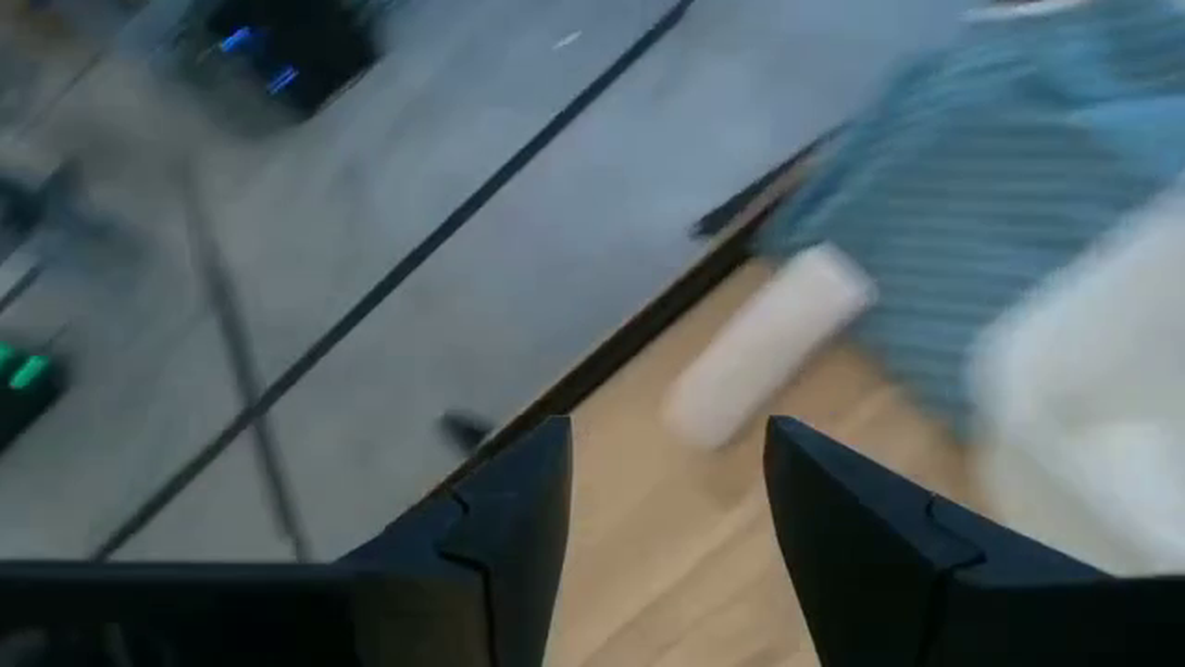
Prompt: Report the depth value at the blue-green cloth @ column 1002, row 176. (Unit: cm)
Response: 39.4cm

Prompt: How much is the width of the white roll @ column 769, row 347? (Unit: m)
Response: 0.064m

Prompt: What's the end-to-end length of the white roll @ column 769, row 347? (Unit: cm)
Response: 18.5cm

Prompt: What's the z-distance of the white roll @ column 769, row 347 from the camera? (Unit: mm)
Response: 444mm

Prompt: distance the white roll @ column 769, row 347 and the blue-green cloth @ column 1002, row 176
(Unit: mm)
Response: 188mm

